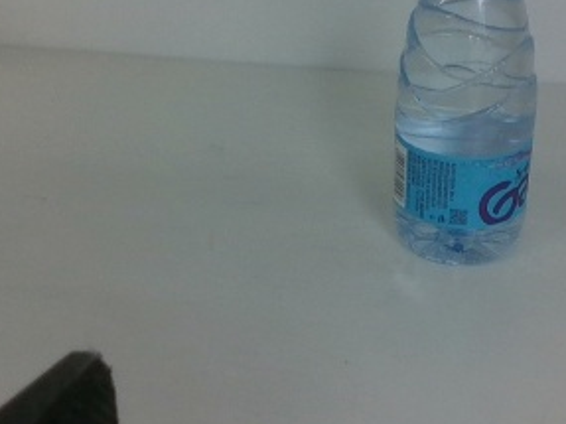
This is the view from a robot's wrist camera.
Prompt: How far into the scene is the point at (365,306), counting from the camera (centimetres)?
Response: 40.6 centimetres

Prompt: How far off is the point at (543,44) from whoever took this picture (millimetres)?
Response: 605 millimetres

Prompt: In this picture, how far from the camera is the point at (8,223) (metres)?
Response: 0.479 metres

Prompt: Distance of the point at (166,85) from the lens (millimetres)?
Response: 632 millimetres

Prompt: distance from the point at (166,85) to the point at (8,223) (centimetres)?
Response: 19.0 centimetres

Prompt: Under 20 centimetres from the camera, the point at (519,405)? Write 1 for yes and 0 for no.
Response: 0

